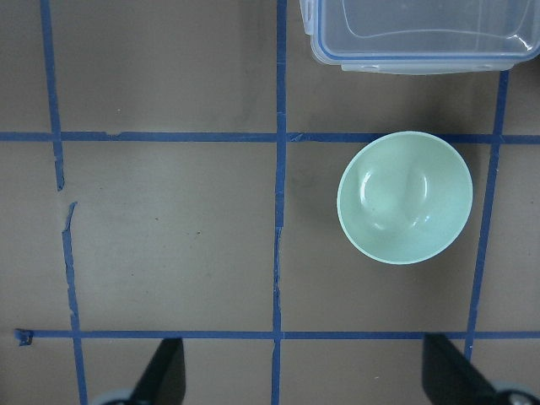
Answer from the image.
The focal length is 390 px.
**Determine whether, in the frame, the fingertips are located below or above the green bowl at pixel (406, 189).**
below

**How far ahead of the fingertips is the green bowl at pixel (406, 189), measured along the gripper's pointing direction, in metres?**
about 0.288m

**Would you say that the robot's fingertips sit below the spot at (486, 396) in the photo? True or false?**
false

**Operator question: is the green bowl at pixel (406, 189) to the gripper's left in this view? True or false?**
false

